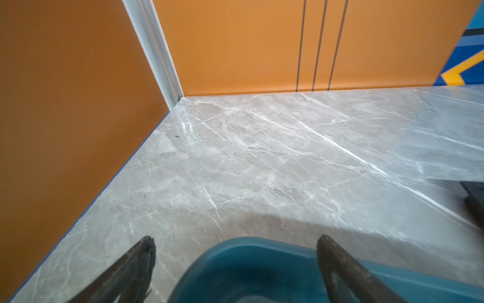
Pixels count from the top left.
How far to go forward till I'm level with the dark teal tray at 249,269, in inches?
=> 0.6 in.
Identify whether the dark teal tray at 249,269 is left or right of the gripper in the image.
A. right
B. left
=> A
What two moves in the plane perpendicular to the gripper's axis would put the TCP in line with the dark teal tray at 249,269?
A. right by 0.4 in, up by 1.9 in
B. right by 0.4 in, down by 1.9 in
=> B
